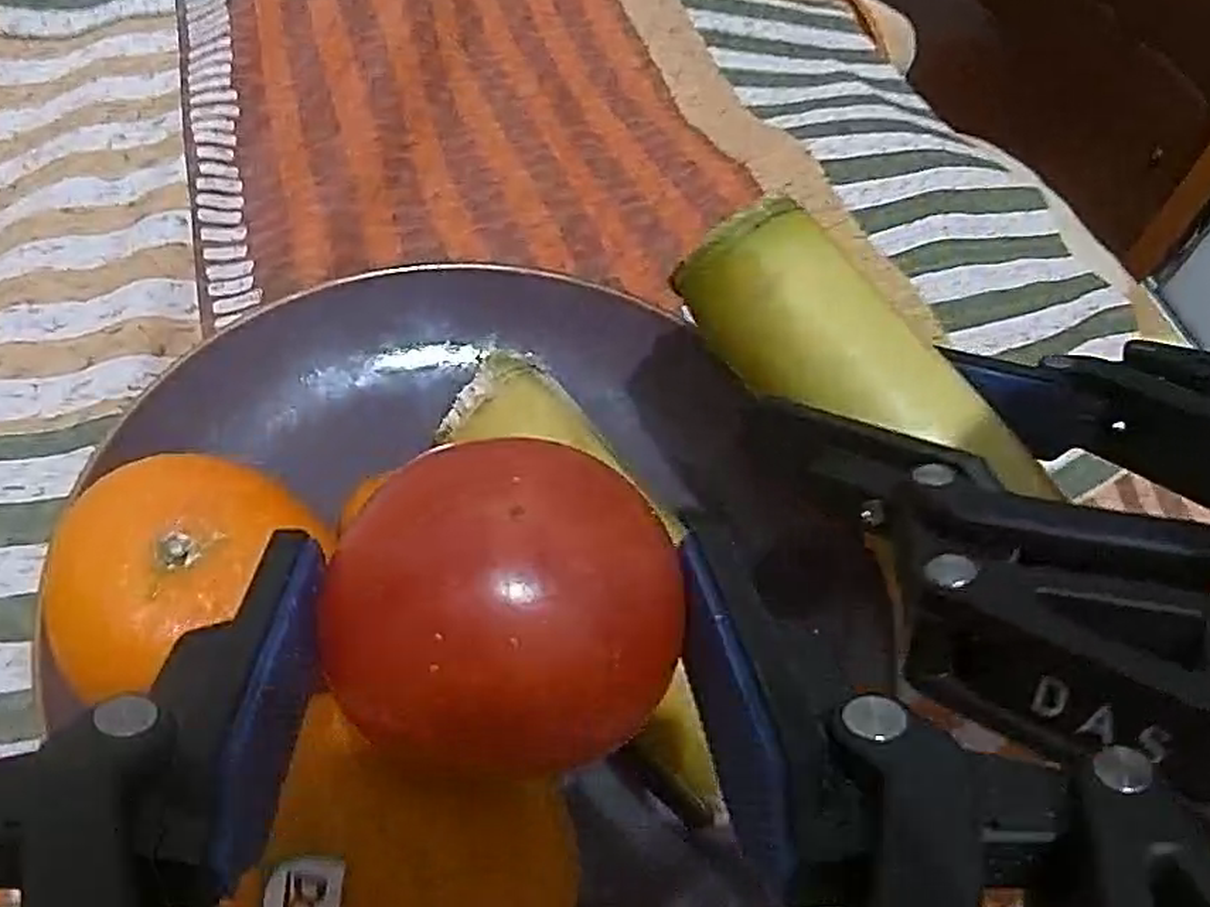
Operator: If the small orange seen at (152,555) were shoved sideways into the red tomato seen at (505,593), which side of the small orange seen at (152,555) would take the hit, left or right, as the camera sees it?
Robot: right
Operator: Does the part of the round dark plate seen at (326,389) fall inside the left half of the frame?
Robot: yes
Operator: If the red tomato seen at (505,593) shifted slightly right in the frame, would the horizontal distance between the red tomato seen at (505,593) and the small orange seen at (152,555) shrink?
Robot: no
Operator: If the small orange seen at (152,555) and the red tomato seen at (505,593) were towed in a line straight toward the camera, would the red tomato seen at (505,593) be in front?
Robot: yes
